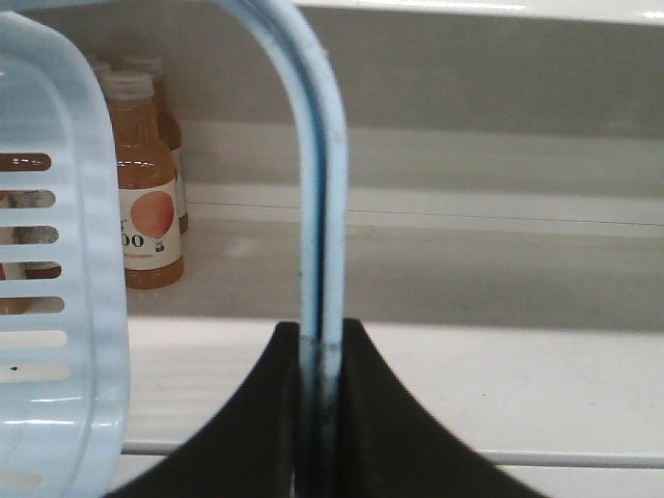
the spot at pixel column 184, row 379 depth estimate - 14.9 in
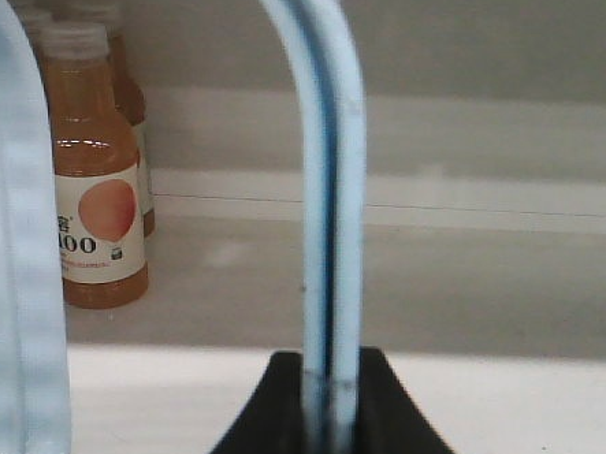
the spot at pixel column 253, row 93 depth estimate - 24.1 in
